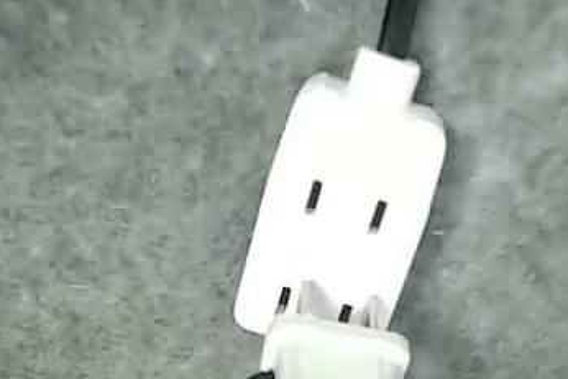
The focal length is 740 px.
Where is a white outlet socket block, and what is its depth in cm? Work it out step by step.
Pixel: (352, 184)
Edges: (320, 293), (388, 57)
Size in pixels = √((388 − 320)² + (293 − 57)²) = 246 px
Actual size ≈ 4.7 cm
Depth = focal length × actual size ÷ size in pixels = 740 × 4.7 ÷ 246 = 14.1 cm
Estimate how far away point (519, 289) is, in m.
0.162
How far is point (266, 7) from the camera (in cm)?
13.9
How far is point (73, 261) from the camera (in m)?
0.167
